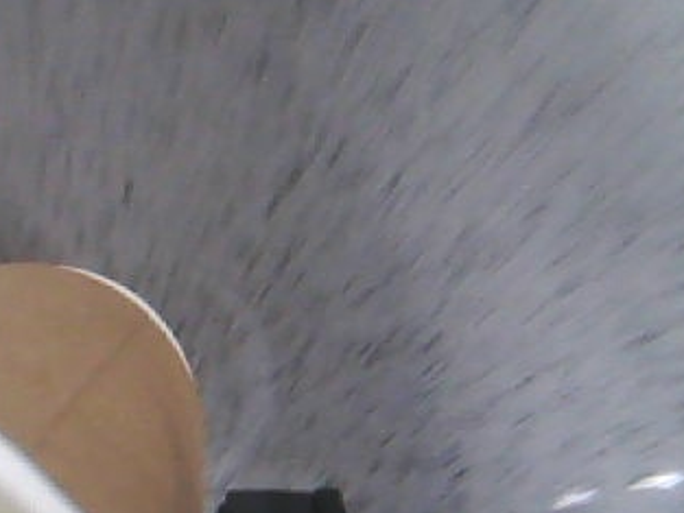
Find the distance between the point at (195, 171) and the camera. approximately 236 millimeters
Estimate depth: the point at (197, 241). approximately 235 millimeters
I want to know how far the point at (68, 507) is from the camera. approximately 73 millimeters
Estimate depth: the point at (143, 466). approximately 100 millimeters
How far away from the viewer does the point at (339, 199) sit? approximately 232 millimeters
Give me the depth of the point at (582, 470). approximately 225 millimeters
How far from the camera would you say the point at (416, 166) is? approximately 230 millimeters
